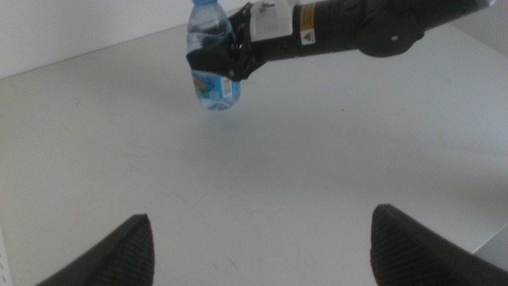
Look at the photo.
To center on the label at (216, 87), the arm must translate left.
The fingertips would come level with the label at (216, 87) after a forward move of 358 mm.
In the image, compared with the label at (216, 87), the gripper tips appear lower.
